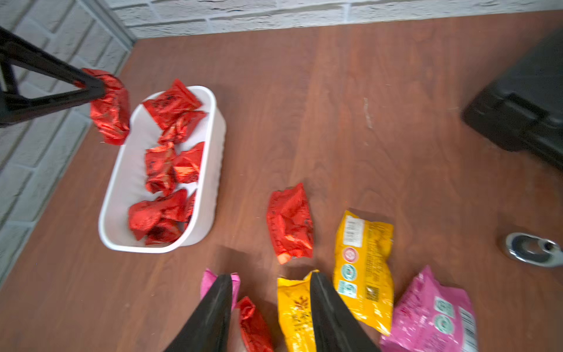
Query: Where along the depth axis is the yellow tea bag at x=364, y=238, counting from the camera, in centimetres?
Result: Approx. 21.8cm.
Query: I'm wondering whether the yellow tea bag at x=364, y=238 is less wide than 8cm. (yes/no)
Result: Yes.
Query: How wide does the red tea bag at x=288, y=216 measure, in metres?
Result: Approx. 0.057m.
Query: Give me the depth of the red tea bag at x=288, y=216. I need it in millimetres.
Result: Approx. 259mm.
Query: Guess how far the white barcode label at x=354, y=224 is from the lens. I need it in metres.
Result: Approx. 0.234m.
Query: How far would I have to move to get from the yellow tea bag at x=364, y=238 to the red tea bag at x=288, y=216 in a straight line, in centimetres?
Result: Approx. 9.2cm.
